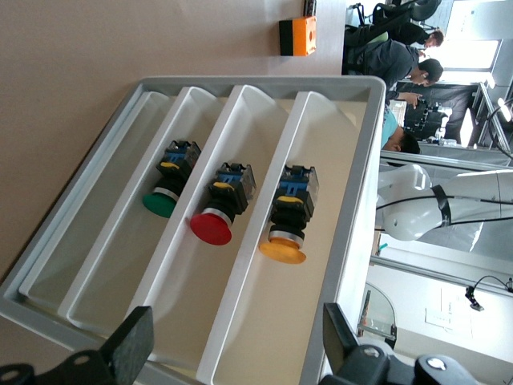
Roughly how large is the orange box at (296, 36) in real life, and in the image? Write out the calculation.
Real size ≈ 8.4 cm
Endpoints: (280, 36), (315, 36)
Size in pixels = 315 − 280 = 35 px
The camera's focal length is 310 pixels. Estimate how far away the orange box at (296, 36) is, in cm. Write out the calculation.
Depth = focal length × real size / size in pixels = 310 × 8.4 / 35 = 74.4 cm
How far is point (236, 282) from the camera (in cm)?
21.9
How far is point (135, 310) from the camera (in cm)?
14.4
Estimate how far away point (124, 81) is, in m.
0.36
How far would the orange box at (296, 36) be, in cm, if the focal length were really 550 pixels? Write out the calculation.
Depth = focal length × real size / size in pixels = 550 × 8.4 / 35 = 132.0 cm
